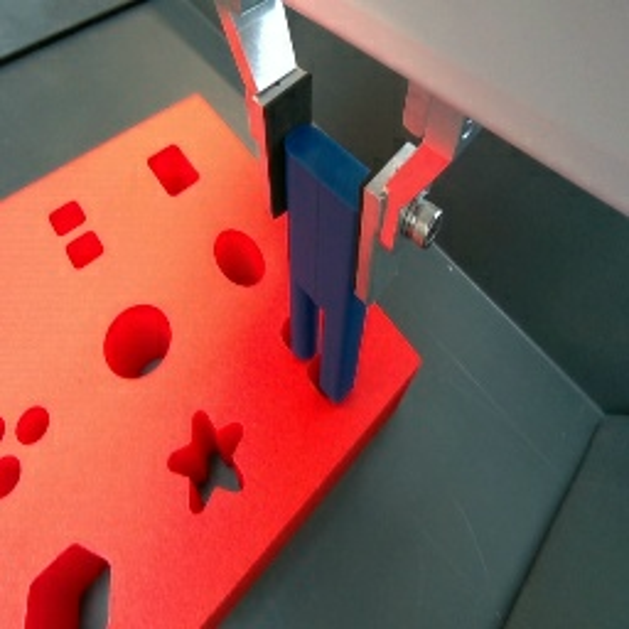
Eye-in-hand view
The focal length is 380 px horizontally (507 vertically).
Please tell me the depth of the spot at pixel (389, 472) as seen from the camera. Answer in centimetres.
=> ~23.9 cm
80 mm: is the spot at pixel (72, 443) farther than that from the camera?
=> yes
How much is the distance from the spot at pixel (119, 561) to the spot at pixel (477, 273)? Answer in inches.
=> ~10.9 in
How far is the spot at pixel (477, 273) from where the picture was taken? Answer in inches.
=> ~11.8 in
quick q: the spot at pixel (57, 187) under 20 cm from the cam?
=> no
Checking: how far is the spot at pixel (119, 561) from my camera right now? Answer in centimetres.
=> ~16.5 cm
